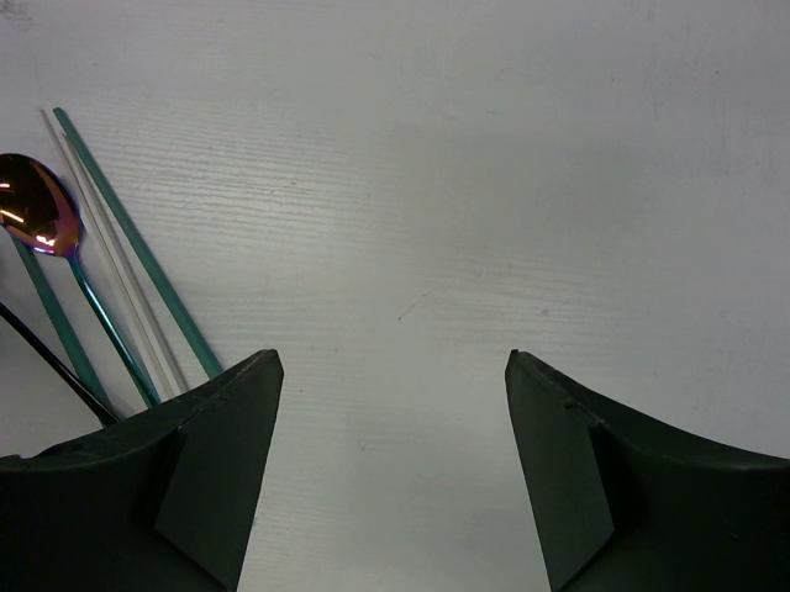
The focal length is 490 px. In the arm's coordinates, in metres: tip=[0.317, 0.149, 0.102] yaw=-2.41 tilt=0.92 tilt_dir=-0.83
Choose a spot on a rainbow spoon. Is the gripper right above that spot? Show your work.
Rainbow spoon: pixel (37, 216)
Spot straight below the gripper: (395, 348)
Offset right in the picture: about -0.177 m
Offset up in the picture: about 0.066 m
Picture right, in the arm's axes = (cos(yaw), sin(yaw)) = (cos(-2.41), sin(-2.41)) = (-0.744, -0.668)
Picture up, in the arm's axes = (-sin(yaw), cos(yaw)) = (0.668, -0.744)
Move = offset right * picture right + offset up * picture up = -0.177 * (-0.744, -0.668) + 0.066 * (0.668, -0.744) = (0.176, 0.069) m
New position = tip + move = (0.317, 0.149) + (0.176, 0.069) = (0.493, 0.218) m
Distance to move = sqrt(0.176^2 + 0.069^2) = 0.189 m
Lined up (within 0.02 m)? 0.189 >= 0.02, so no
